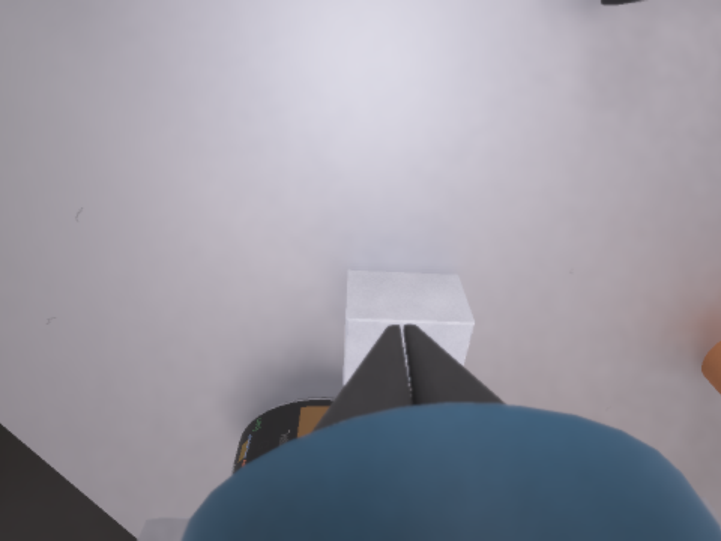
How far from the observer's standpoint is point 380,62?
127 mm

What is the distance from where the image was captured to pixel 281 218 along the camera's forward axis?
0.509ft

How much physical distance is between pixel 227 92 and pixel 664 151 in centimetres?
14.4

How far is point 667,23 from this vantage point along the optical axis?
12.1 cm

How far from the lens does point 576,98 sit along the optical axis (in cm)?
13.2

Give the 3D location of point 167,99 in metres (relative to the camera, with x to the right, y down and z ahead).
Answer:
(-0.058, -0.052, 0.133)

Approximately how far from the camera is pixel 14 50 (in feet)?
0.412

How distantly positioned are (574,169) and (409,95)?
0.063m

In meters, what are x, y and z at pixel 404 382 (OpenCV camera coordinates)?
(0.010, 0.025, 0.094)

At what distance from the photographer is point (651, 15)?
0.393ft

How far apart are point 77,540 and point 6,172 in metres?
2.323

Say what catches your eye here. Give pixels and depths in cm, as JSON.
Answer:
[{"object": "block", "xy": [404, 305], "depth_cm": 15.0}]

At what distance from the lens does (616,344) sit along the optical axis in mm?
191

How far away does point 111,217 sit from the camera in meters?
0.154
